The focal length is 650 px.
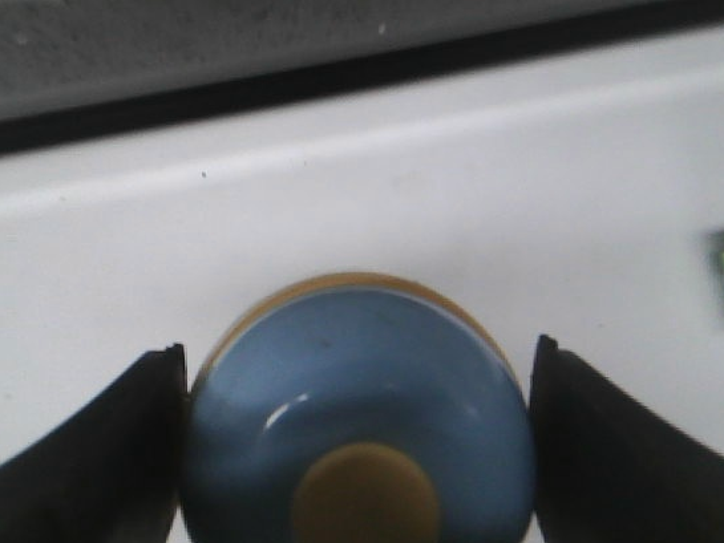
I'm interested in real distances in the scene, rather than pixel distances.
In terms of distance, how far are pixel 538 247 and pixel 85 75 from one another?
0.159 meters

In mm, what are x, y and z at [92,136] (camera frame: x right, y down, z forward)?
(-97, -49, 233)

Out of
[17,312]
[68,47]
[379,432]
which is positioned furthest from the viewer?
[17,312]

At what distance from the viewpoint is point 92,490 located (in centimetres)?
8.0

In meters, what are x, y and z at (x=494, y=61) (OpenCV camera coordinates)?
(0.050, -0.079, 0.244)

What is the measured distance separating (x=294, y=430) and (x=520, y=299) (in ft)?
0.525

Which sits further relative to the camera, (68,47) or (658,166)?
(658,166)

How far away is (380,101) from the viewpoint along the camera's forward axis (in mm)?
240

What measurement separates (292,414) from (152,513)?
29 millimetres

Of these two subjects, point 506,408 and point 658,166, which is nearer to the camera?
point 506,408

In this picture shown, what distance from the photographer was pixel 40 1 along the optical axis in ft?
0.461

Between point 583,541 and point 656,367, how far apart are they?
0.157 m

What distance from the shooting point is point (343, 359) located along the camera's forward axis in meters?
0.092

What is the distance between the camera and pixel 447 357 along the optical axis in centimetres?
9.5

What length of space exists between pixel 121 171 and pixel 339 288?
0.524 feet

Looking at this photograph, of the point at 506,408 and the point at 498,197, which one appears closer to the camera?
the point at 506,408

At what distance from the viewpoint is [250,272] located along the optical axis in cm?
23.1

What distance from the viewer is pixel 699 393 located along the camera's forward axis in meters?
0.233

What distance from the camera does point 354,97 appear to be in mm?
240

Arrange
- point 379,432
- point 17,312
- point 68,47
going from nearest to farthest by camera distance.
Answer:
1. point 379,432
2. point 68,47
3. point 17,312

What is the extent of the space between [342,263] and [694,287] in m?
0.127

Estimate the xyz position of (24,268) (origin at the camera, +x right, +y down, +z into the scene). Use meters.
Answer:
(-0.117, -0.001, 0.227)

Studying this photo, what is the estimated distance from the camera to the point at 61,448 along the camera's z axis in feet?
0.268
